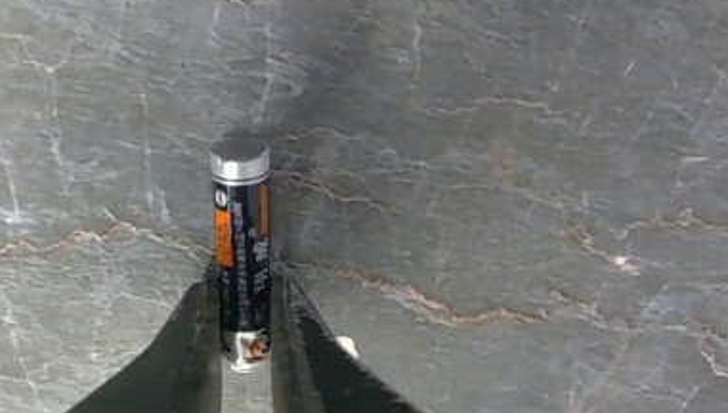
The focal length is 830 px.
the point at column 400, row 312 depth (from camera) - 16 cm.
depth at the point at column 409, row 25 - 13 cm.
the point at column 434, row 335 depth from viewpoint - 16 cm.
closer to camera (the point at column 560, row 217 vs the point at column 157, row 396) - The point at column 157, row 396.
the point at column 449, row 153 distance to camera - 15 cm.
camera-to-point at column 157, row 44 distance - 13 cm.
